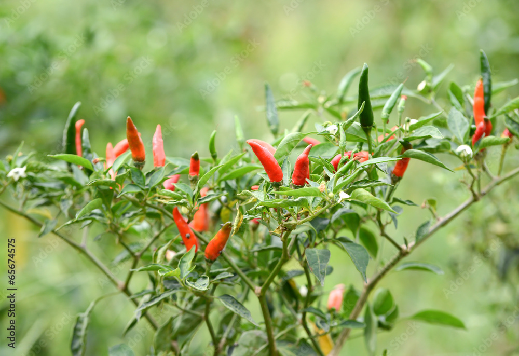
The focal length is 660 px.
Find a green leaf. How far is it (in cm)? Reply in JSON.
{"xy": [438, 318], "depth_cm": 49.8}
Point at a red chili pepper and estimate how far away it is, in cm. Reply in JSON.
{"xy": [135, 144], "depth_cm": 43.4}
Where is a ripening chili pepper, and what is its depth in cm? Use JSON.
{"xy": [365, 99], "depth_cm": 39.8}
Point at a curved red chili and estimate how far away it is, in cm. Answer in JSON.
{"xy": [185, 231], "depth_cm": 43.1}
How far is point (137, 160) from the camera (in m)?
0.437
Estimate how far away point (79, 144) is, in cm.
47.3
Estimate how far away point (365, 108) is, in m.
0.399
